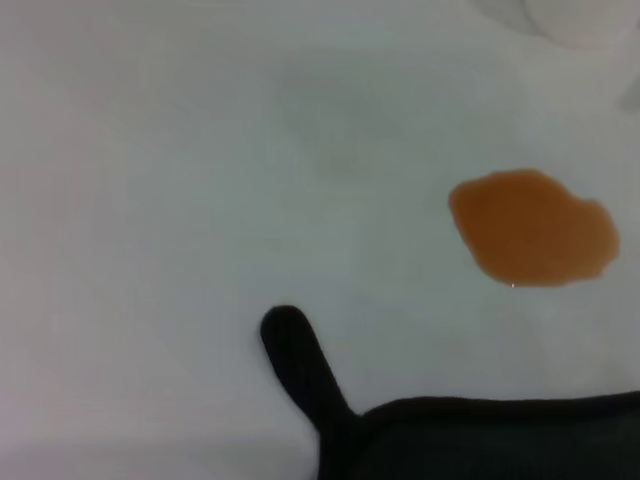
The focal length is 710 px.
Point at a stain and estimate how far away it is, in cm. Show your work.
Location: (529, 231)
Edges: (458, 227), (615, 227)
Size in the image = 615 − 458 = 157 px
Real size ≈ 6.1 cm
Distance from the camera = focal length × real size ÷ size in the image = 710 × 6.1 ÷ 157 = 27.6 cm
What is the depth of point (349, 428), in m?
0.220
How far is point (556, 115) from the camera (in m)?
0.293
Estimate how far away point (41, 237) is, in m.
0.243
